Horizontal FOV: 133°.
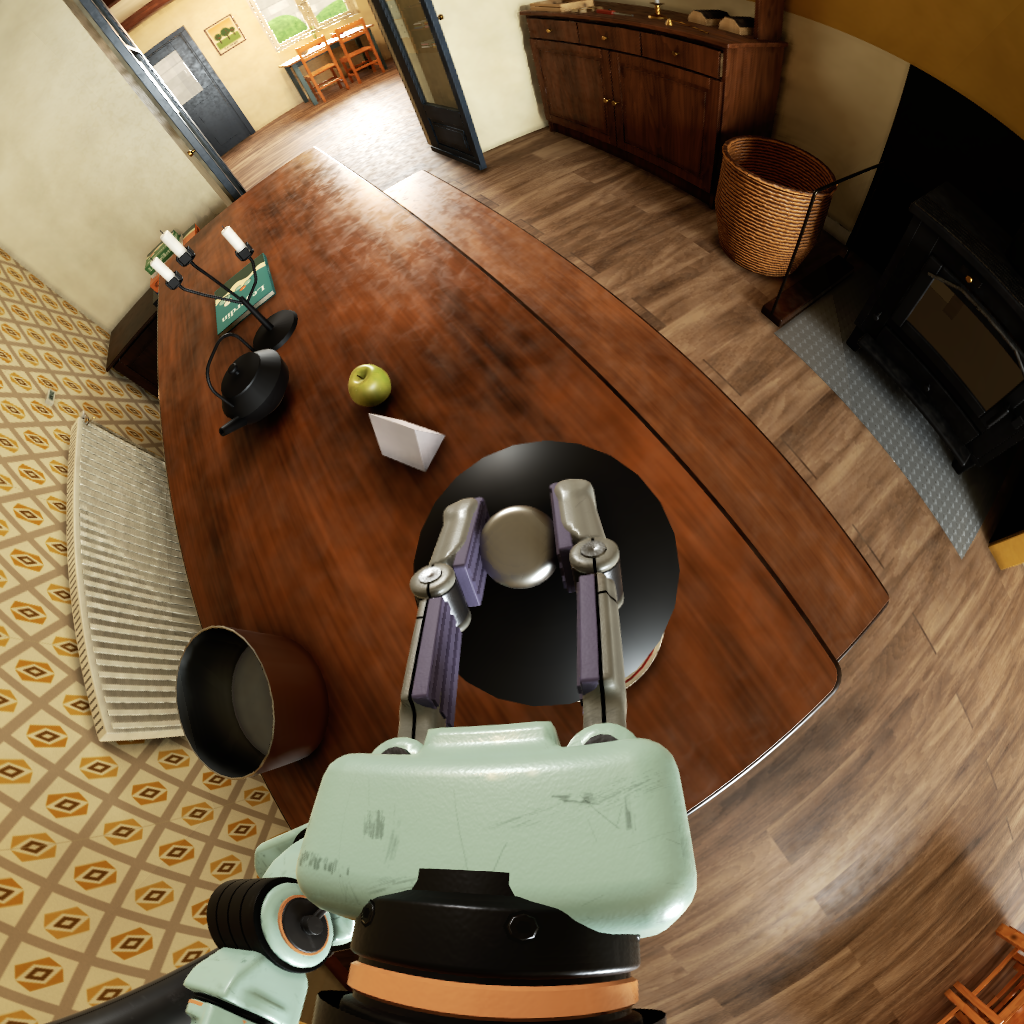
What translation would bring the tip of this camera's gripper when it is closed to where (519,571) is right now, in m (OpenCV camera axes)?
(0.000, 0.009, -0.010)

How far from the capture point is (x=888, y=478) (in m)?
1.132

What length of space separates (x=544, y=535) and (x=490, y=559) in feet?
0.054

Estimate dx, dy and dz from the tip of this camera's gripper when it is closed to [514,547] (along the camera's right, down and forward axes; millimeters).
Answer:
(-2, 2, -8)

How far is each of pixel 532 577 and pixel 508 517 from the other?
1.8 centimetres

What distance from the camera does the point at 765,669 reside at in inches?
17.02

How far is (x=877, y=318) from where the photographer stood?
102.3cm

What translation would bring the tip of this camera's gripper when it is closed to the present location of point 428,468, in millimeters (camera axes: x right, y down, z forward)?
(-117, -67, 465)

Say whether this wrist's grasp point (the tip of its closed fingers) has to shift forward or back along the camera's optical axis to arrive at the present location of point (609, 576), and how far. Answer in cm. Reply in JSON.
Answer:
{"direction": "back", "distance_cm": 3.0}

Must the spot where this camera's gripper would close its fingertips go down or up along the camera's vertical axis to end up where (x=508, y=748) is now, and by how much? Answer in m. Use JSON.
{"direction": "down", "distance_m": 0.026}

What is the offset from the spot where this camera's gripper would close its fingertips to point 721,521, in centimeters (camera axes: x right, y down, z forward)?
(25.2, 0.4, 36.5)

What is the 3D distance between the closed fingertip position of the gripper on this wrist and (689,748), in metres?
0.444

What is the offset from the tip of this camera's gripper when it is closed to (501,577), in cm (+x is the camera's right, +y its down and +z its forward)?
(-0.5, 1.0, -0.9)

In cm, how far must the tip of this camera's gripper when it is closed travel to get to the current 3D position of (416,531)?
45.9

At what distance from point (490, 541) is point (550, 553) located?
17mm

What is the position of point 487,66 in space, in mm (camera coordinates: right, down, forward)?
(-138, -2510, 1566)

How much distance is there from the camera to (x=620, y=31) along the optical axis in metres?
1.045

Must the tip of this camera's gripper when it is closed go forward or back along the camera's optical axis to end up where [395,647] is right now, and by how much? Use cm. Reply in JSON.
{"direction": "forward", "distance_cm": 40.1}

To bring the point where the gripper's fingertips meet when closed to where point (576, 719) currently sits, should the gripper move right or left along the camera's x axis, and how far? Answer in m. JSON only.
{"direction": "right", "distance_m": 0.072}

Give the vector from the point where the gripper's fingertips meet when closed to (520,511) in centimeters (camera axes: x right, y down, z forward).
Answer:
(0.0, -0.8, -0.5)
